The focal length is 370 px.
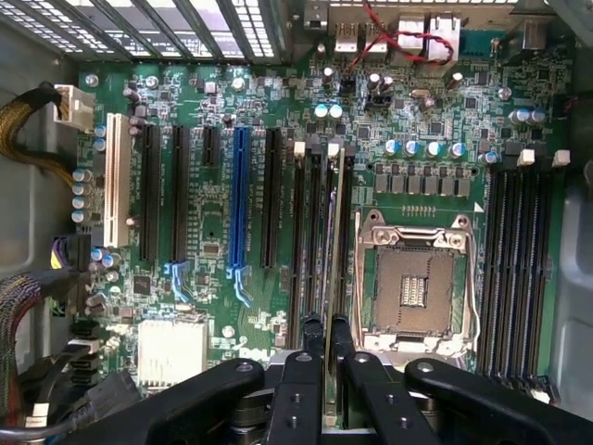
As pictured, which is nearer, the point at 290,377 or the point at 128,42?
the point at 290,377

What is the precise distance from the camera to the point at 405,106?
23.3 centimetres

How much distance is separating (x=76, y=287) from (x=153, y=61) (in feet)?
0.513

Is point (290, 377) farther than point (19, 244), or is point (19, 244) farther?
point (19, 244)

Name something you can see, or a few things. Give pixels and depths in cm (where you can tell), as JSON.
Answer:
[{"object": "ram", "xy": [336, 232]}, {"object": "open CPU socket", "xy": [412, 287], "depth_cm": 23.6}]

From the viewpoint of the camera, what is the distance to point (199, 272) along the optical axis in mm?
246

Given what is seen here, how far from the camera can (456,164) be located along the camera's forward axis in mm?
232

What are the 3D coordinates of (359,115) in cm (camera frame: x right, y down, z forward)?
(4.1, -7.2, 23.5)

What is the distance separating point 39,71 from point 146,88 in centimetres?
6.1

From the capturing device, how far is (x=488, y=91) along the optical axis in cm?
22.9

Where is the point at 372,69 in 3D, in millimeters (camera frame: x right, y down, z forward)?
(49, -100, 232)

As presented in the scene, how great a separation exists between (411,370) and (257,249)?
0.153m

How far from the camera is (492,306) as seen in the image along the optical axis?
9.12 inches

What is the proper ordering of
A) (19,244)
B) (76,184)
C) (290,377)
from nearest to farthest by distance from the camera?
(290,377), (19,244), (76,184)

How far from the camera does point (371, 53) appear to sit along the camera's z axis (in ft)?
0.719

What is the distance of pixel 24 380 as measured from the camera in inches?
9.28

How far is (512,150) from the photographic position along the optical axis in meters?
0.225
